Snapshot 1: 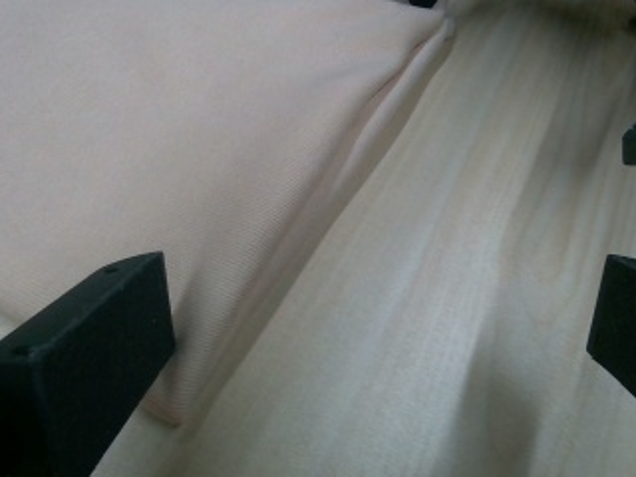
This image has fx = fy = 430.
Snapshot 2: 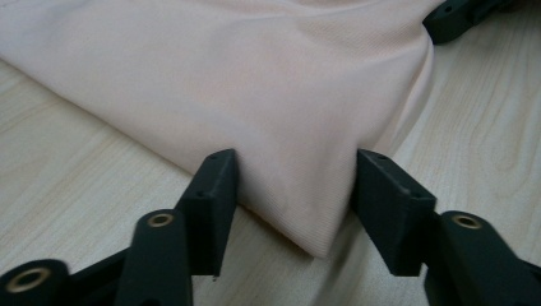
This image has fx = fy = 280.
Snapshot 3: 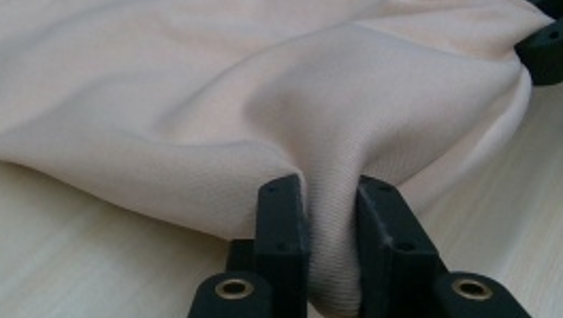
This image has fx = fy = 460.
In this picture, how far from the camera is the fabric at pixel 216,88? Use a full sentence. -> Along the camera's viewing axis, the fabric at pixel 216,88 is 15.2 cm out.
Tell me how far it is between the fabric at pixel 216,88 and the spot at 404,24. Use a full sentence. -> The real-world distance between the fabric at pixel 216,88 and the spot at 404,24 is approximately 7.3 cm.
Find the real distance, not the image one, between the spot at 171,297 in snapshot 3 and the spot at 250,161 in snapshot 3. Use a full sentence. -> A straight line from the spot at 171,297 in snapshot 3 to the spot at 250,161 in snapshot 3 would be 5.8 cm long.
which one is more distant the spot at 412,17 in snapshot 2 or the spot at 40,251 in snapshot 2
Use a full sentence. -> Of the spot at 412,17 in snapshot 2 and the spot at 40,251 in snapshot 2, the camera is farther from the spot at 412,17 in snapshot 2.
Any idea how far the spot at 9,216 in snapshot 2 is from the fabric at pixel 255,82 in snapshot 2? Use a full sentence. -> The distance from the spot at 9,216 in snapshot 2 to the fabric at pixel 255,82 in snapshot 2 is 11.3 cm.
